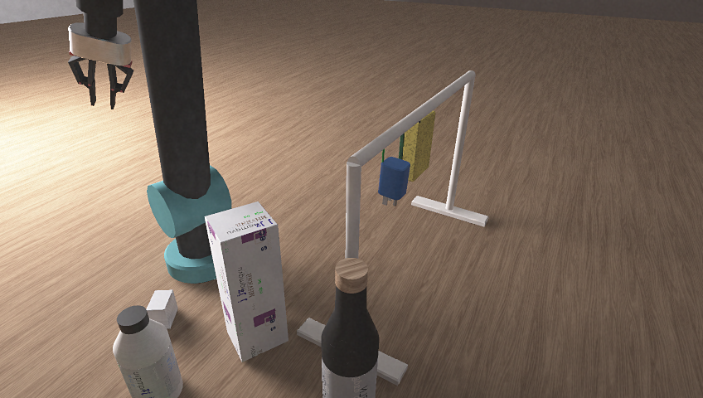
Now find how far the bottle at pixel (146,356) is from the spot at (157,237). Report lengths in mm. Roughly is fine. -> 384
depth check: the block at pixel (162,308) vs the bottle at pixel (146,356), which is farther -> block
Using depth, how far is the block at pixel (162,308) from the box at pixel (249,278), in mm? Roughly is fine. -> 180
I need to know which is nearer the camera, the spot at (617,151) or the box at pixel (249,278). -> box at pixel (249,278)
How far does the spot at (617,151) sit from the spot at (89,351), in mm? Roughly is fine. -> 1311
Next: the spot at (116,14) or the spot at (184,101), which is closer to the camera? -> spot at (184,101)
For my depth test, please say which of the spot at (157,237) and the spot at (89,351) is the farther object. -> spot at (157,237)
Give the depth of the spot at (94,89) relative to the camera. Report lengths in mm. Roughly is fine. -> 802
